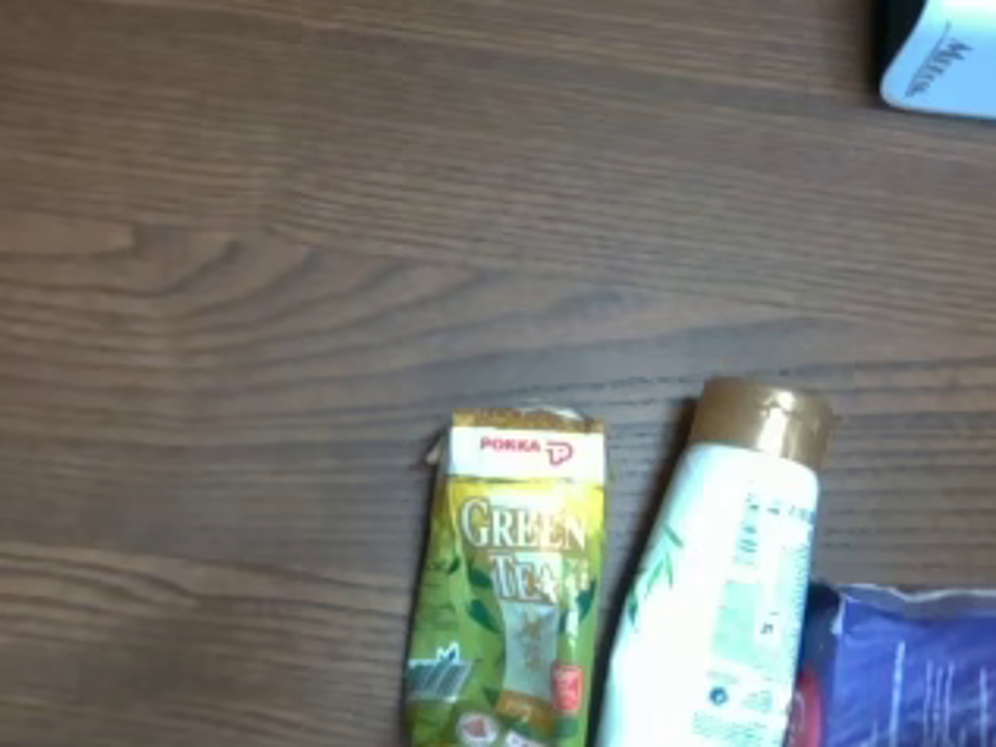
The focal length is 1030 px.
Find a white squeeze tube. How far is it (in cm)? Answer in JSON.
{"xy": [702, 666], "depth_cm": 35.0}
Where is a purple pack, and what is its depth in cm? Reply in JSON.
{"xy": [959, 682], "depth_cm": 33.6}
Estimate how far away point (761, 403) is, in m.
0.360
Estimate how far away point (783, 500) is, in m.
0.349
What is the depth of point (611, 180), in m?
0.402
